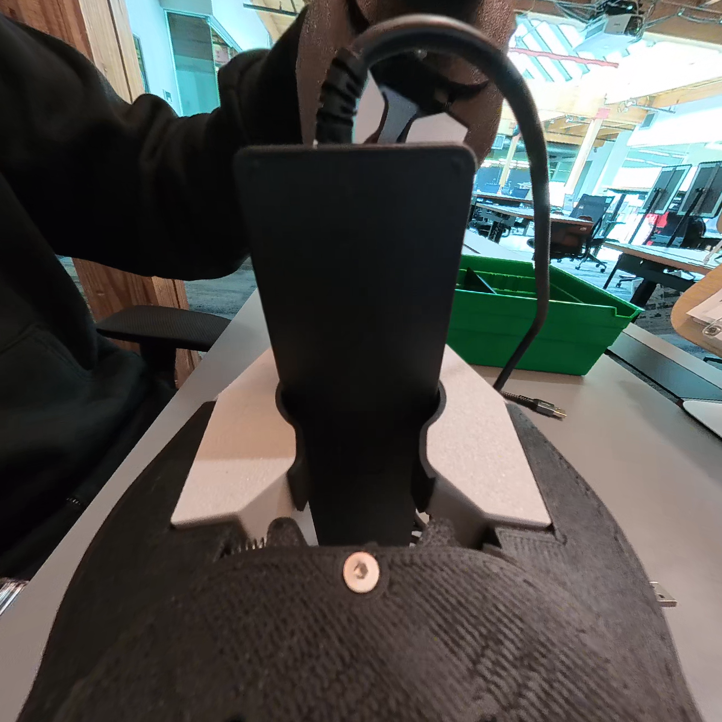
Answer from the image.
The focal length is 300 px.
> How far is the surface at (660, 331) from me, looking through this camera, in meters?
The surface at (660, 331) is at a depth of 2.226 meters.
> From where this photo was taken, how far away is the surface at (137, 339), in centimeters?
Relative to the camera, the surface at (137, 339) sits at a depth of 43.8 centimeters.
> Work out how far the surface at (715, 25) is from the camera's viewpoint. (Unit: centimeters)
Relative to the camera, the surface at (715, 25) sits at a depth of 395.4 centimeters.
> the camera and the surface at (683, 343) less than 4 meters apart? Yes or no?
Yes.
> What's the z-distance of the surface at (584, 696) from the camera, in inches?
The surface at (584, 696) appears at a camera distance of 1.5 inches.
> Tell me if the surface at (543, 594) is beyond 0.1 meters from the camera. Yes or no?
No.
